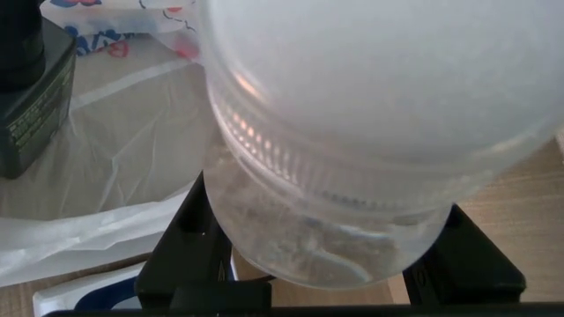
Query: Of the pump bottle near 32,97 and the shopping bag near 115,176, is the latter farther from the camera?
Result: Yep
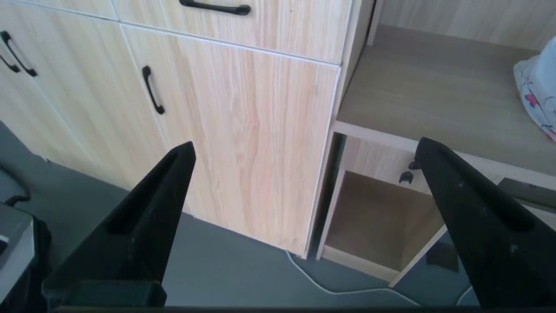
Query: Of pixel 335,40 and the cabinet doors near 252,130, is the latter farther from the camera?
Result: Yep
